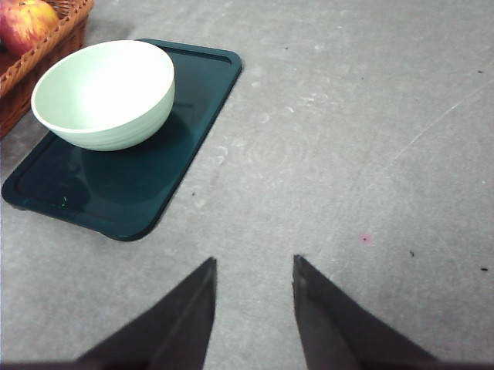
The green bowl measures 130 mm across.
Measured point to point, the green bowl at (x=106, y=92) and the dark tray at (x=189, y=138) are 110 mm apart.
